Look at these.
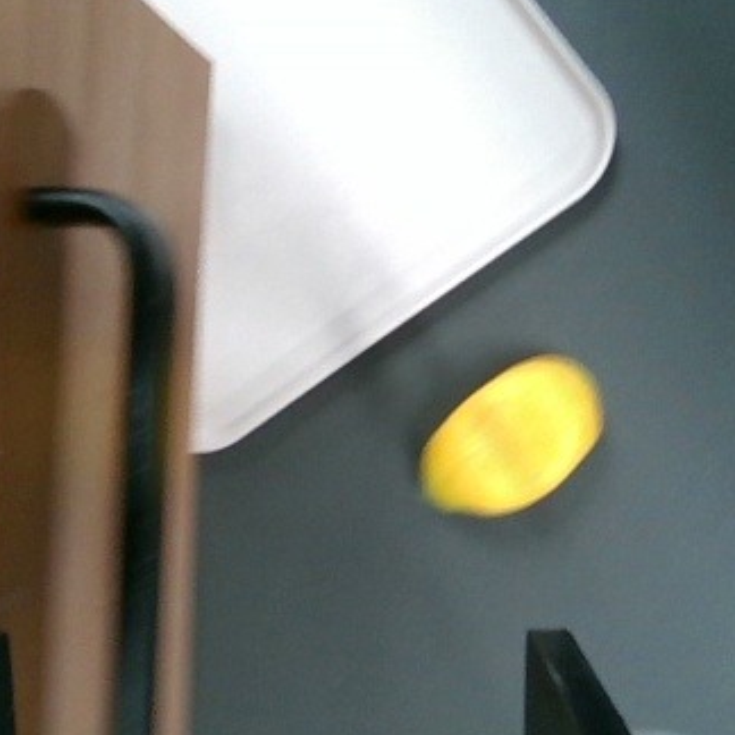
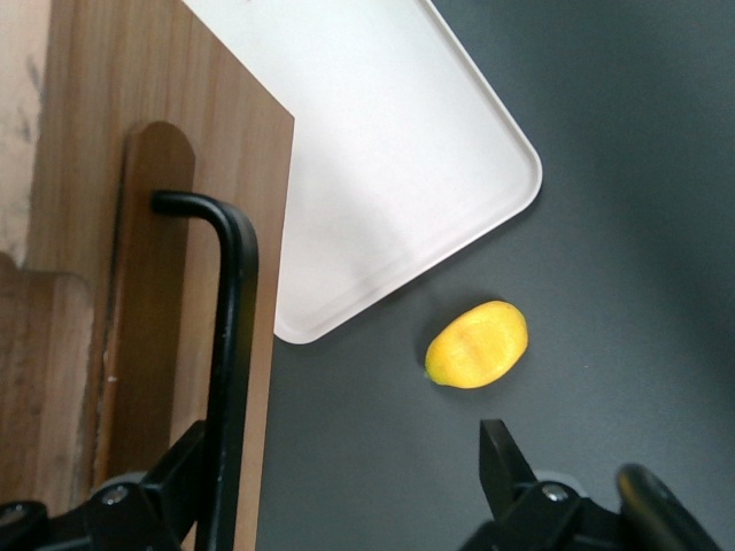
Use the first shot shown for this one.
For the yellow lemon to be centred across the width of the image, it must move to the left.
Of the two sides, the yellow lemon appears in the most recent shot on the right.
